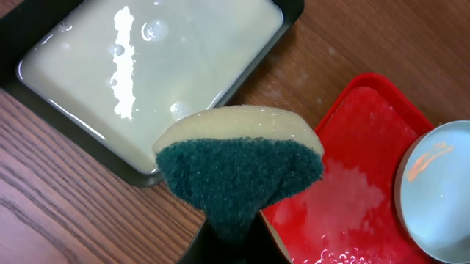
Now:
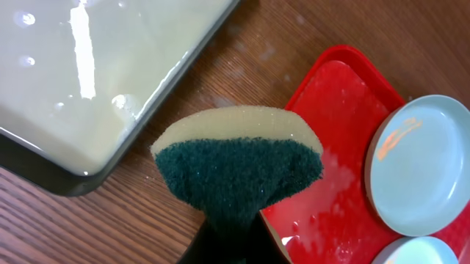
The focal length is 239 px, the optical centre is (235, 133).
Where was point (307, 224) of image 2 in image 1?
[337, 239]
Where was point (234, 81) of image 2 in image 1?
[272, 102]
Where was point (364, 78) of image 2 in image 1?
[392, 103]
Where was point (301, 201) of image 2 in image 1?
[331, 215]
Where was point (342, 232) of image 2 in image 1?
[372, 251]
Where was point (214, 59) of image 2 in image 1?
[256, 82]
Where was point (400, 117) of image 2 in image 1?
[429, 141]
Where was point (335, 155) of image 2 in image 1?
[364, 174]
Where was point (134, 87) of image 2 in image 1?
[190, 103]
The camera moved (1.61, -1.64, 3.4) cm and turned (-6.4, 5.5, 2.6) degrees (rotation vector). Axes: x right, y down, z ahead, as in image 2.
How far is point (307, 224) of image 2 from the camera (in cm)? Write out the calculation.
Same point in image 1: (337, 239)
Lens distortion: small
Corrected for the turn = (337, 239) rotated by (6.4, -5.5, -2.6) degrees = (311, 202)
Parallax in y = 202 - 224 = -22 px
Pixels from centre = 202 - 133 = 69 px
Depth = (focal length * move down - pixels from centre * move ahead) / parallax = (239 * (-1.64) - 69 * 3.4) / (-22) = (-391.96 - 234.6) / (-22) = -626.56 / (-22) = 28.5 cm
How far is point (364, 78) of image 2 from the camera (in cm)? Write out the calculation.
Same point in image 1: (392, 103)
Lens distortion: small
Corrected for the turn = (392, 103) rotated by (6.4, -5.5, -2.6) degrees = (362, 71)
Parallax in y = 71 - 78 = -7 px, too small to triangulate
Estimated depth ≈ 29.8 cm
